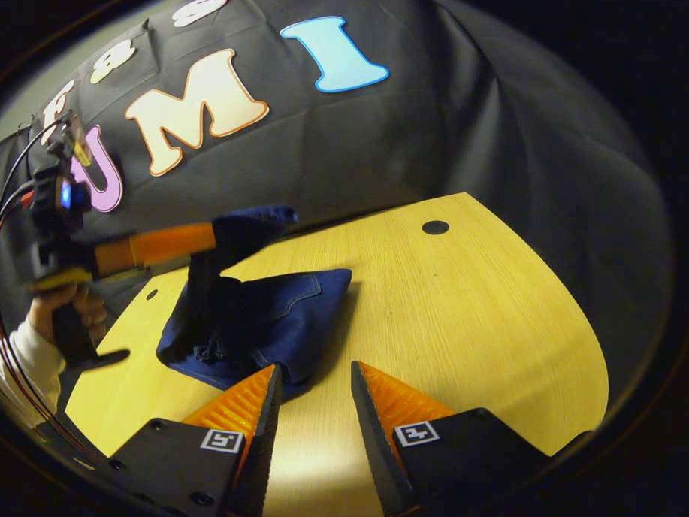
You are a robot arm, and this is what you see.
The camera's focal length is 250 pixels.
[request] How far does the camera sit from the pale wooden table near (469, 305)? (Unit: m) A rough figure will do. Leave out the unit.
[reply] 0.30
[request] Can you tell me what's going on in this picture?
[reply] A person is using a hand-held gripper with orange pads to handle dark blue fabric on a wooden table, in front of a black backdrop decorated with colourful letters.
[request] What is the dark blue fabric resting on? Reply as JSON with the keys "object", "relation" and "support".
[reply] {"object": "dark blue fabric", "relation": "on", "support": "wooden table"}
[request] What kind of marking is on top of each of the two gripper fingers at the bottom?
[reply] A small black-and-white square tag
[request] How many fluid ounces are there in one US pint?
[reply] 16 fluid ounces
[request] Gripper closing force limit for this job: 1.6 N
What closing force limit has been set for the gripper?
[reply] The closing force limit is set to 1.6 N.
